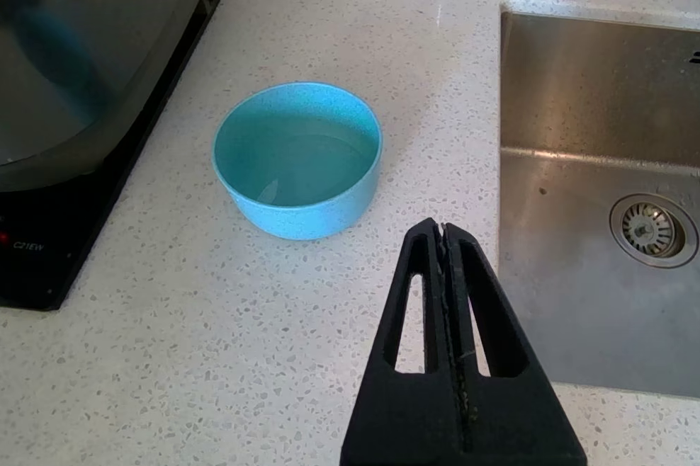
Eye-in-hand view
width of the blue bowl at pixel column 296, row 160 in scene	11 cm.
distance from camera to the sink at pixel column 658, row 213	50 cm.
